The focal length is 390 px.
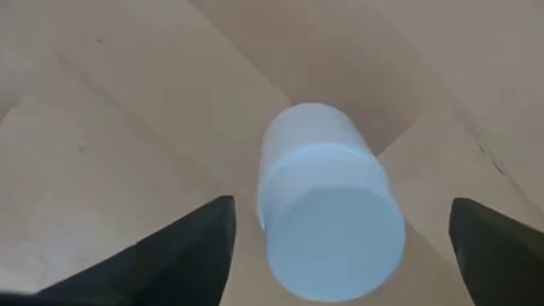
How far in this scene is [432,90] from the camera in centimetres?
16.0

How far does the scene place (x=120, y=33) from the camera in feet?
0.510

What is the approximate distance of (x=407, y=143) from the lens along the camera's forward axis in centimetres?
16.9

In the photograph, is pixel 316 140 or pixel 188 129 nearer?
pixel 316 140

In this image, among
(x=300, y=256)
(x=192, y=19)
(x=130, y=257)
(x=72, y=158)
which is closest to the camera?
(x=130, y=257)

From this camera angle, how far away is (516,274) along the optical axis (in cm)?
7.4

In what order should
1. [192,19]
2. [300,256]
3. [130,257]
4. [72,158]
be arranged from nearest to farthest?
[130,257] < [300,256] < [192,19] < [72,158]

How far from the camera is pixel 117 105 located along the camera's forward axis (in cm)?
16.6

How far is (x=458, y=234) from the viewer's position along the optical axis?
98 mm

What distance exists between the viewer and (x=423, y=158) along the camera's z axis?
0.171 m

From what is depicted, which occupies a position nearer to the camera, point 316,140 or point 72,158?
point 316,140

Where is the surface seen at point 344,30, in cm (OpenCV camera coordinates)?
(2.9, -4.9, 15.3)

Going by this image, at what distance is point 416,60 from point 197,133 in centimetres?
9.7

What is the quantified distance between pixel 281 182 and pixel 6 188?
141 mm

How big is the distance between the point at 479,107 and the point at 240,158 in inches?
4.22

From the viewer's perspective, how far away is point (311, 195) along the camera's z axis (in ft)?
0.309

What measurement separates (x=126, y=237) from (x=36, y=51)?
0.290 ft

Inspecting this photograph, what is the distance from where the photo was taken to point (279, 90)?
0.162 metres

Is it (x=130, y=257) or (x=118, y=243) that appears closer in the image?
(x=130, y=257)

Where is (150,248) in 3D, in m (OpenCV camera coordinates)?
(-0.022, 0.017, 0.073)

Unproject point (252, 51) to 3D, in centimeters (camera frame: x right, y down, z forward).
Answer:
(-0.7, -4.1, 15.7)

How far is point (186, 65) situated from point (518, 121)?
14.5 centimetres

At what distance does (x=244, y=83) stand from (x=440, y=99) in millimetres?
84
